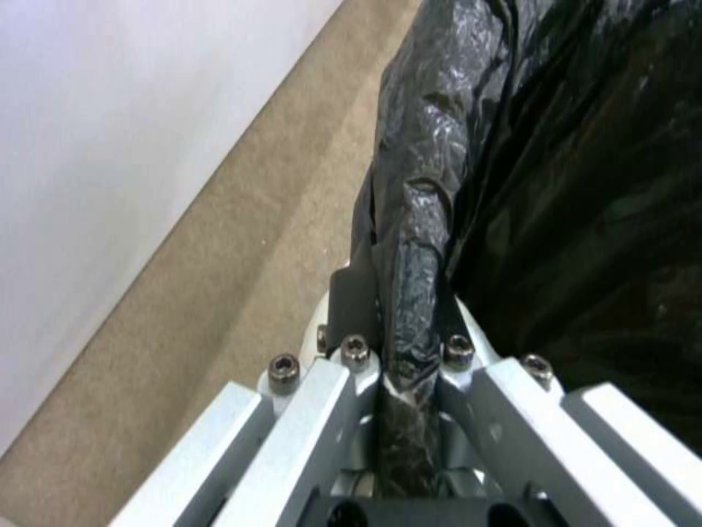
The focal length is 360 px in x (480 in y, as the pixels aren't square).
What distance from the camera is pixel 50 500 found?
15.65 inches

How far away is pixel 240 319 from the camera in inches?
20.95

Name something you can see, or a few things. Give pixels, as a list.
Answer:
- trash bin [417,191]

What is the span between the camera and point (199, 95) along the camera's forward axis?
18.78 inches

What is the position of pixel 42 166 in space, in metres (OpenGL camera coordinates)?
(-0.263, 0.061, -0.303)

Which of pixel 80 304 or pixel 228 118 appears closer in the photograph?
pixel 80 304

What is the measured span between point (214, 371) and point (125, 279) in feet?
0.498

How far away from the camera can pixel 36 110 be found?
0.278 meters

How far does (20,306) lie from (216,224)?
0.269m

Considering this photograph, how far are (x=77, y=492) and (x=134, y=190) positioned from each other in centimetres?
26.9

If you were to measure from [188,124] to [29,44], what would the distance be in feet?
0.737

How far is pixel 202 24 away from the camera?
419mm

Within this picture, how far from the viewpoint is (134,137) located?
15.54 inches

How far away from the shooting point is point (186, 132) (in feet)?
1.588

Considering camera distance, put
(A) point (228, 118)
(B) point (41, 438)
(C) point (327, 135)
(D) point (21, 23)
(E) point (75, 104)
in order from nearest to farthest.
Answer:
(D) point (21, 23) < (E) point (75, 104) < (B) point (41, 438) < (A) point (228, 118) < (C) point (327, 135)

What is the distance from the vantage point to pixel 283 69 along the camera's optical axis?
708mm

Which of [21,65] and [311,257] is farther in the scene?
[311,257]

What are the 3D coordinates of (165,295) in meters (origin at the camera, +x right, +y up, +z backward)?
(-0.266, -0.036, -0.514)
